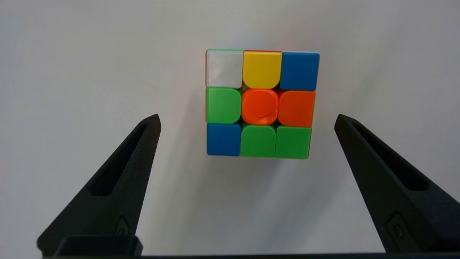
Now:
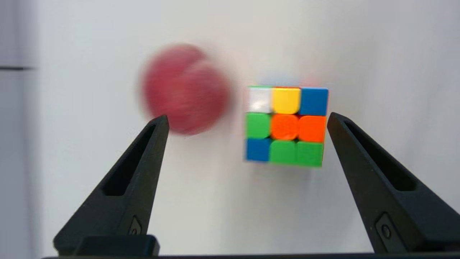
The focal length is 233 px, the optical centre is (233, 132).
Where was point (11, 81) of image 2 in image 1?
out of view
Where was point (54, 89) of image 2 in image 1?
out of view
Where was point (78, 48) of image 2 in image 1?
out of view
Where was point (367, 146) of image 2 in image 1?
on the gripper
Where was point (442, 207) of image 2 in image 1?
on the gripper
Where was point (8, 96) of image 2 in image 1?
out of view
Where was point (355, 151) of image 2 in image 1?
on the gripper
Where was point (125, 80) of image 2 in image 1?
out of view
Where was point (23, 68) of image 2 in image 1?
out of view
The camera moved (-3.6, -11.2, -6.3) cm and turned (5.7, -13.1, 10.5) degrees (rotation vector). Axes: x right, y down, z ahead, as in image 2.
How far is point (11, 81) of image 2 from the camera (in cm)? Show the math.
In image 1: out of view, so can't triangulate
Depth ~ 26.3 cm
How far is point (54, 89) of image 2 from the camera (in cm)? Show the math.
In image 1: out of view, so can't triangulate
Depth ~ 27.3 cm
